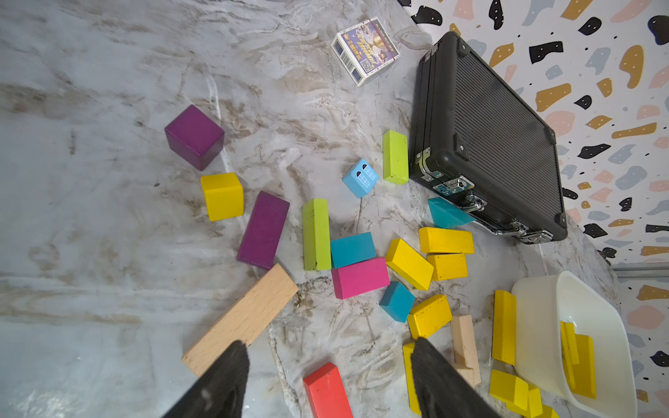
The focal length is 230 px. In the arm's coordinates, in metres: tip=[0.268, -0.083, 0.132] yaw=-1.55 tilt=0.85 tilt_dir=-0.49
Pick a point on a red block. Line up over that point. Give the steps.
Red block: pixel (326, 391)
Going straight down, the gripper lands at: (264, 316)
Gap right in the image ~ 0.055 m
Gap up in the image ~ -0.059 m
Image right, in the arm's axes = (cos(yaw), sin(yaw)) = (cos(-1.55), sin(-1.55)) = (0.021, -1.000)
Image up, in the arm's axes = (-sin(yaw), cos(yaw)) = (1.000, 0.021)
Move = gap right * image right + gap up * image up = 0.055 * (0.021, -1.000) + (-0.059) * (1.000, 0.021) = (-0.058, -0.056) m
New position = tip + move = (0.268, -0.083) + (-0.058, -0.056) = (0.210, -0.139) m
Length of the move = sqrt((-0.058)**2 + (-0.056)**2) = 0.081 m
Lined up already (within 0.02 m)? 0.081 >= 0.02, so no
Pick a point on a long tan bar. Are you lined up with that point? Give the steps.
Long tan bar: pixel (246, 318)
Going straight down, the gripper lands at: (264, 316)
Gap right in the image ~ -0.014 m
Gap up in the image ~ -0.001 m
Image right, in the arm's axes = (cos(yaw), sin(yaw)) = (cos(-1.55), sin(-1.55)) = (0.021, -1.000)
Image up, in the arm's axes = (-sin(yaw), cos(yaw)) = (1.000, 0.021)
Move = gap right * image right + gap up * image up = -0.014 * (0.021, -1.000) + (-0.001) * (1.000, 0.021) = (-0.001, 0.014) m
New position = tip + move = (0.268, -0.083) + (-0.001, 0.014) = (0.267, -0.069) m
Length of the move = sqrt((-0.001)**2 + 0.014**2) = 0.014 m
Lined up (within 0.02 m)? 0.014 < 0.02, so yes
